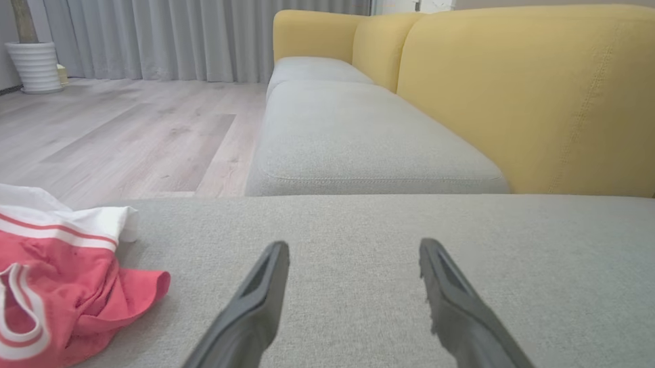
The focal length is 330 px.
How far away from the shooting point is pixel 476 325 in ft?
0.223

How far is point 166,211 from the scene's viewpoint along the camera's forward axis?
435 millimetres

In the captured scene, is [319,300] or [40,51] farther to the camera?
[40,51]

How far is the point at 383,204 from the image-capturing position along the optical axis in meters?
0.458

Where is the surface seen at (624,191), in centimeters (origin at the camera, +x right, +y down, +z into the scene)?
(63.4, 1.1, 64.9)

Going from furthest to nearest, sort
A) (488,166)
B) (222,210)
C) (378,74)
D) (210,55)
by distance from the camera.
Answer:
(210,55), (378,74), (488,166), (222,210)

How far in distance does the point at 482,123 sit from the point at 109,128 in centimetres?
203.1

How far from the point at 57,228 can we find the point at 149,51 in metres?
3.847

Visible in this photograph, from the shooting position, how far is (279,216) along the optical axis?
0.421 m

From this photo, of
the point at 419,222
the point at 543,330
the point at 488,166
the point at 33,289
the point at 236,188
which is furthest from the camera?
the point at 236,188

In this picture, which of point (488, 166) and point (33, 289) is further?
point (488, 166)

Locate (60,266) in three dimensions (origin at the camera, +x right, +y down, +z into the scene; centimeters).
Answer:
(-20.7, 6.4, 25.9)

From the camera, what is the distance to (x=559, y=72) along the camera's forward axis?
0.641 meters

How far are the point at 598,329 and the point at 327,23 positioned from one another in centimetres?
282.5

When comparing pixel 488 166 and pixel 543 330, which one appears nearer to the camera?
pixel 543 330

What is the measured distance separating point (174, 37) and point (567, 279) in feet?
12.876

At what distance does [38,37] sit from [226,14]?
160.2cm

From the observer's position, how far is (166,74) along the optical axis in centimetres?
360.9

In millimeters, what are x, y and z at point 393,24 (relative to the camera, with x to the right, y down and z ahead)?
(340, -811, 1755)

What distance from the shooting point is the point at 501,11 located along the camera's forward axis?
3.073ft

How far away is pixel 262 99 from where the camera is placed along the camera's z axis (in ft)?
9.710

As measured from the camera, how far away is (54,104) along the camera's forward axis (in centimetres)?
247.5

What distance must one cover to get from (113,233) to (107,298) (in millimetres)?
67
